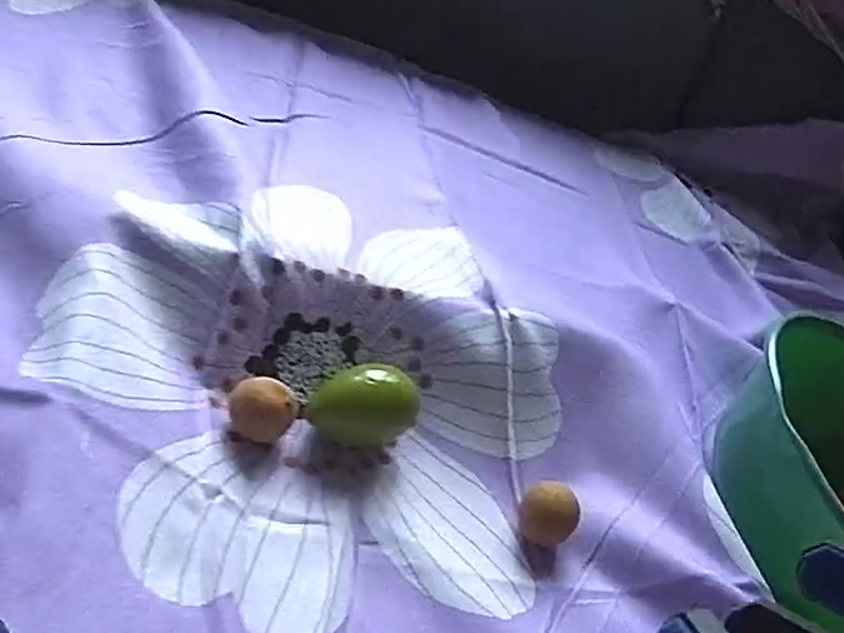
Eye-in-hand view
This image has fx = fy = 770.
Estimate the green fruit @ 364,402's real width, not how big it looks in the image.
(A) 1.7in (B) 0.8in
A
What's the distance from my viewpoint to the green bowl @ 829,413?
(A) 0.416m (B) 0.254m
A
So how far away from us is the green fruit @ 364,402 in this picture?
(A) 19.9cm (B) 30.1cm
B
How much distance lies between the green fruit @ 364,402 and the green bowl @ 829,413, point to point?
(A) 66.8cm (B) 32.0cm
B
